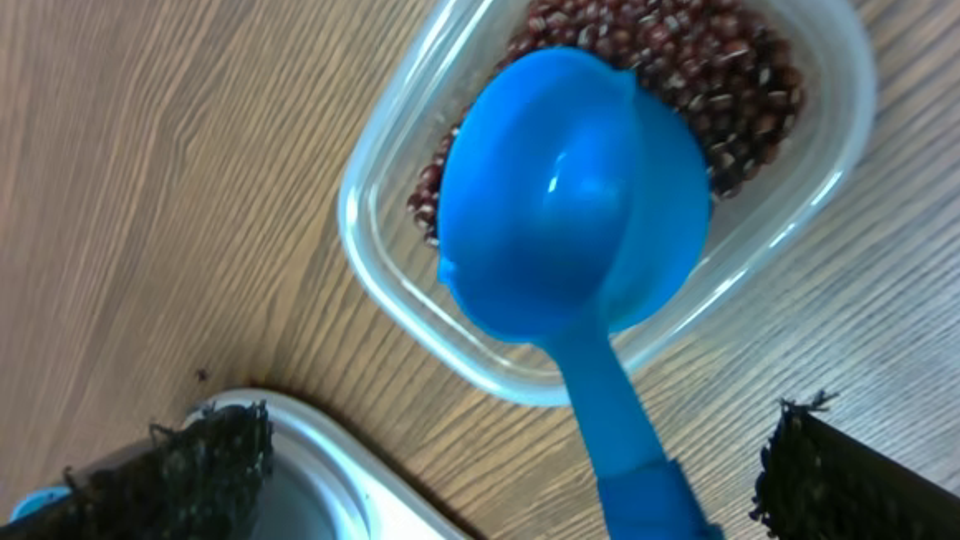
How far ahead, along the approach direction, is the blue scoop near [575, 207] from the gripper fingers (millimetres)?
~99 millimetres.
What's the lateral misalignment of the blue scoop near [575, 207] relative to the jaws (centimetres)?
Right: 1.6 centimetres.
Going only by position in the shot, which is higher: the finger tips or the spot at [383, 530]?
The finger tips.
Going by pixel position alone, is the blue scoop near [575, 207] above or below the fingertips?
Above.
